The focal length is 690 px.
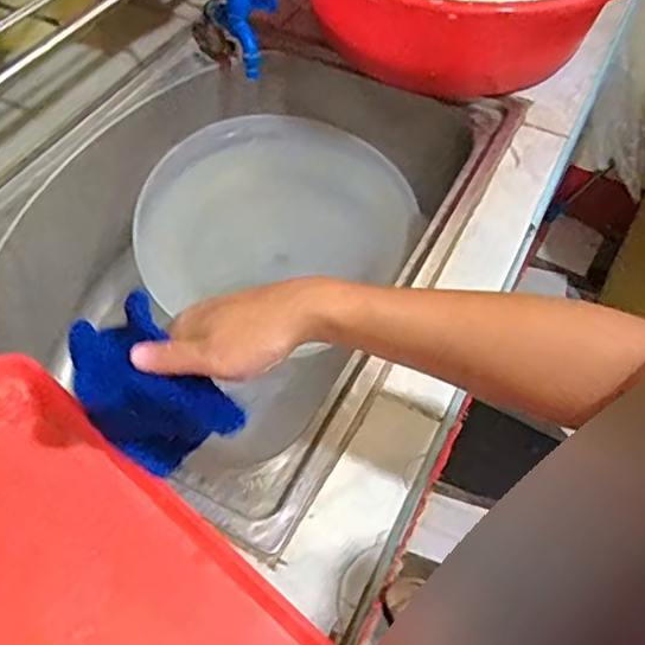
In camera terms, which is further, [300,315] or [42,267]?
[42,267]

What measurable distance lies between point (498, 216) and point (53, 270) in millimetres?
482

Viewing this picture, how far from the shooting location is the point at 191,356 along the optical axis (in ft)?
1.344

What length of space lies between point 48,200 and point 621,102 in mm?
1119

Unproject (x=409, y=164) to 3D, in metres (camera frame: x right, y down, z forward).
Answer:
(0.109, -0.199, 0.853)

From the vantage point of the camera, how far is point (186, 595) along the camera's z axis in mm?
474

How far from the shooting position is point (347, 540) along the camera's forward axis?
501mm

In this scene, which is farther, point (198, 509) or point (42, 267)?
point (42, 267)

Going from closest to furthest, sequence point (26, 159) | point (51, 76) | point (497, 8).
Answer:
point (497, 8), point (26, 159), point (51, 76)

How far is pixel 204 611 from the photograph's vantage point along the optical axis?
469 mm

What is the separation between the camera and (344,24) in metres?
0.771

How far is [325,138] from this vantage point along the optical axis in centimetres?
90.1

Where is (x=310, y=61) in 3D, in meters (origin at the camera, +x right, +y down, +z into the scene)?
(-0.016, -0.337, 0.865)

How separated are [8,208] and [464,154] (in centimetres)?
50.5

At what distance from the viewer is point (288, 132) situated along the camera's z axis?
89.7cm

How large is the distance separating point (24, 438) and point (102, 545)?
10.9 cm

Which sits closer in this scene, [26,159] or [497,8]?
[497,8]

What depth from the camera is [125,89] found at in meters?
0.829

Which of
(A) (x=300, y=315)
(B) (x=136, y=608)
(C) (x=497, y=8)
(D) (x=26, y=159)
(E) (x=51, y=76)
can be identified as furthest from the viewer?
(E) (x=51, y=76)

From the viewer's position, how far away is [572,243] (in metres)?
1.741

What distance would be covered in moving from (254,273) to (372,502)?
1.435 ft

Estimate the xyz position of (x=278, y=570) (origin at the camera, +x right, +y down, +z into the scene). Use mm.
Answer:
(-31, 170, 486)

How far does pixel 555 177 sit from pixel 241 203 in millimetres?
387
